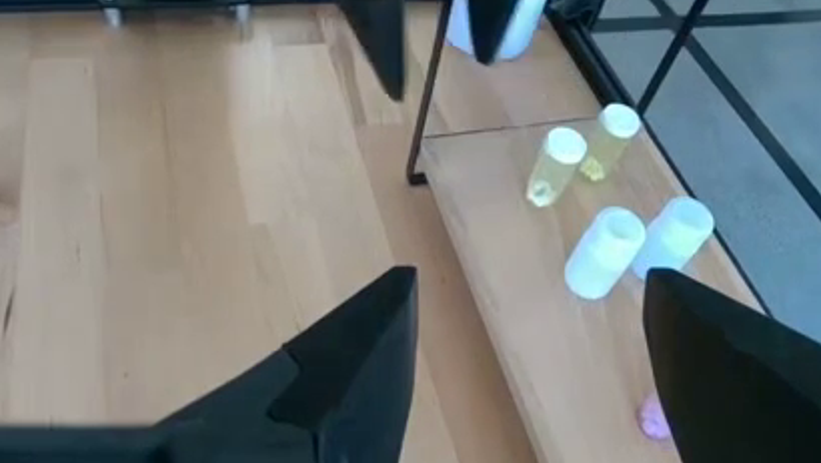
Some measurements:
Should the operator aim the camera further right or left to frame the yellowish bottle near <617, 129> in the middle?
right

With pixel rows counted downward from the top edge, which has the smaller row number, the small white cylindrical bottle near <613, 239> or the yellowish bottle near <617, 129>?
the yellowish bottle

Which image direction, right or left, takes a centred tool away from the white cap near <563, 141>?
left

